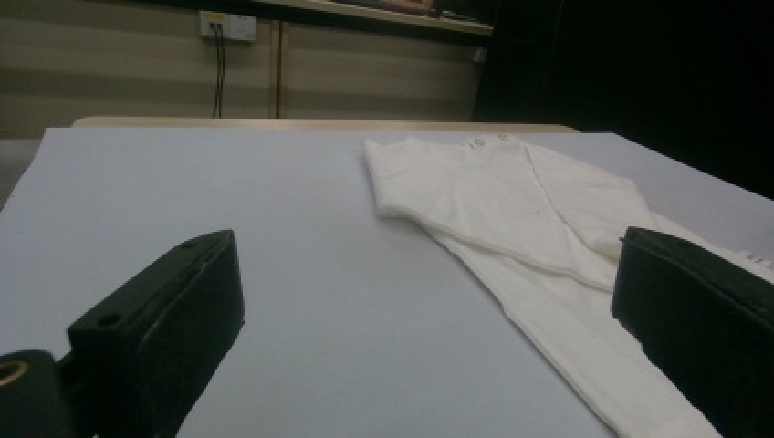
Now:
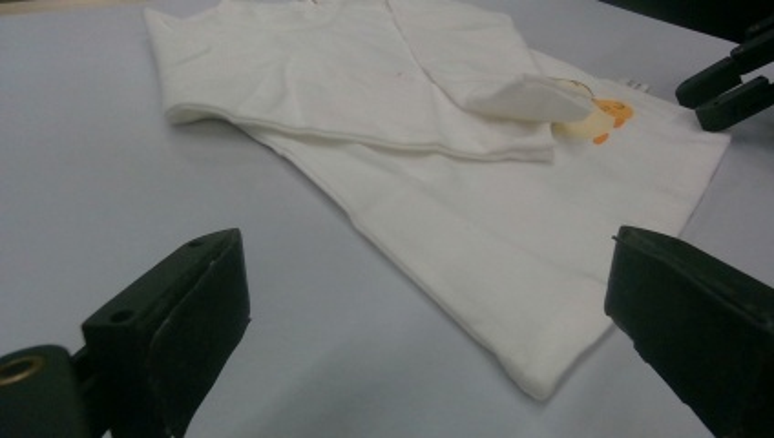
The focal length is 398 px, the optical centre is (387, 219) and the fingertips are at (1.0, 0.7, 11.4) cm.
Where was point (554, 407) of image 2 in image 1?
out of view
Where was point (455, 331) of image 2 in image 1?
[582, 407]
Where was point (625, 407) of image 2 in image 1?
out of view
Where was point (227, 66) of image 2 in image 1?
[417, 185]
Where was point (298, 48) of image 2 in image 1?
[462, 179]
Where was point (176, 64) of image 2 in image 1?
[386, 178]
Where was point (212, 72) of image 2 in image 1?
[409, 187]
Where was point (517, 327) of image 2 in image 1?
[635, 418]
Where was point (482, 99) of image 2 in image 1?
[608, 244]
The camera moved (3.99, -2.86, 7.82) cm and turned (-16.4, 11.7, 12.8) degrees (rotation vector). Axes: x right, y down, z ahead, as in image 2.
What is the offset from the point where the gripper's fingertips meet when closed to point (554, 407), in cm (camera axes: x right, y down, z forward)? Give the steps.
Same point in image 1: out of view, so can't triangulate
Depth by eye ≈ 13.1 cm
Right of the camera = (x − centre x) × depth ÷ focal length = (554 − 387) × 13.1 ÷ 398 = 5.5 cm
Down from the camera = (y − centre y) × depth ÷ focal length = (407 − 219) × 13.1 ÷ 398 = 6.2 cm
From the fingertips = (right, down, depth) − fingertips = (5.5, 6.2, 13.1) − (1.0, 0.7, 11.4) = (4.5, 5.5, 1.7) cm
Between the fingers? no
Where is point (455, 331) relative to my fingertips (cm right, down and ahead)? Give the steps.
Same point in image 1: (582, 407)
Lens distortion: small
Corrected for the turn = (582, 407) rotated by (16.4, -11.7, -12.8) degrees = (499, 241)
Disparity in y = 241 − 331 = -90 px
Pixels from centre = 241 − 219 = 22 px
Depth = (focal length × move down − pixels from centre × move ahead) ÷ disparity = (398 × (-2.86) − 22 × 7.82) ÷ (-90) = (-1138.28 − 172.04) ÷ (-90) = -1310.32 ÷ (-90) = 14.6 cm
Right of the camera = (x − centre x) × depth ÷ focal length = (455 − 387) × 14.6 ÷ 398 = 2.5 cm
Down from the camera = (y − centre y) × depth ÷ focal length = (331 − 219) × 14.6 ÷ 398 = 4.1 cm
From the fingertips = (right, down, depth) − fingertips = (2.5, 4.1, 14.6) − (1.0, 0.7, 11.4) = (1.5, 3.4, 3.2) cm
Between the fingers? no
